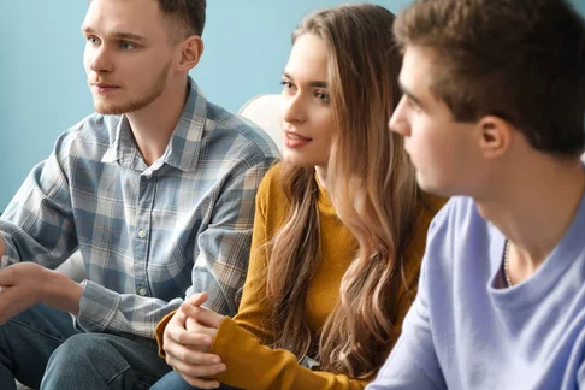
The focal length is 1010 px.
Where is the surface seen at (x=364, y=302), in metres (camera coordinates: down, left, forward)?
(0.17, -0.11, 1.61)

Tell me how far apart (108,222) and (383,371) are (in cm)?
86

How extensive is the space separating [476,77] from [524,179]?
5.4 inches

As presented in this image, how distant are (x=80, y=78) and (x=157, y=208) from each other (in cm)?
131

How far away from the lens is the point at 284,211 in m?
1.78

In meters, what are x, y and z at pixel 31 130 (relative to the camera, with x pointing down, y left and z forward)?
(-0.21, 0.87, 3.37)

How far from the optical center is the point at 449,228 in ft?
4.44

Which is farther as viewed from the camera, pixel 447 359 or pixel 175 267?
pixel 175 267

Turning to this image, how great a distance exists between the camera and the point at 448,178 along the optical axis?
1.17 m

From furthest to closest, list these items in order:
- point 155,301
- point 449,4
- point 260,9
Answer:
1. point 260,9
2. point 155,301
3. point 449,4

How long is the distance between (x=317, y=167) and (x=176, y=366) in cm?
42

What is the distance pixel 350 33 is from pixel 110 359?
27.7 inches

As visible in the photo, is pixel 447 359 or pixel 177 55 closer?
pixel 447 359

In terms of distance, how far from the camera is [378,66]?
1639mm

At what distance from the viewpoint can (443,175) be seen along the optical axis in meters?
1.17

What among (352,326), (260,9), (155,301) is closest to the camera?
(352,326)

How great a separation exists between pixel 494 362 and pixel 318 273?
52 centimetres

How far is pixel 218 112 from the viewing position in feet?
6.84

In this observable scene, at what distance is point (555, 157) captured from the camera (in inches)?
45.0

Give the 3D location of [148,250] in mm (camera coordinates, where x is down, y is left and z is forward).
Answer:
(112, 287, 2020)

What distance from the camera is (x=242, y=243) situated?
6.24 ft

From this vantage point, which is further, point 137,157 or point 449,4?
point 137,157

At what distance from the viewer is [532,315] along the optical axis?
3.97 feet
